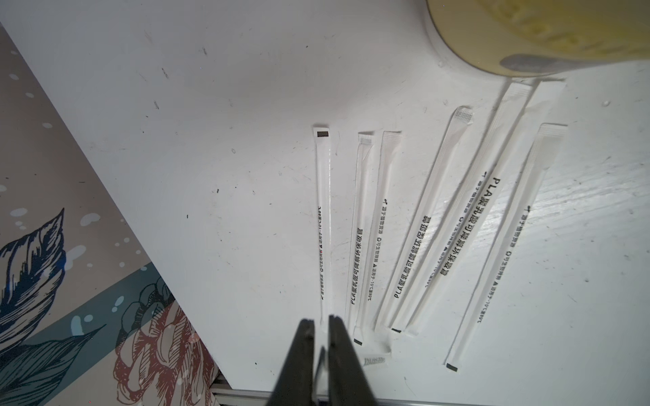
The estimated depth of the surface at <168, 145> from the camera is 0.287 m.
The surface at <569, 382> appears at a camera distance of 0.203 m.
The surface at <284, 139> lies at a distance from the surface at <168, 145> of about 0.168 m.
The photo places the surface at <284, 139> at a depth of 0.226 m.
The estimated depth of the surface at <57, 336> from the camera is 0.332 m.
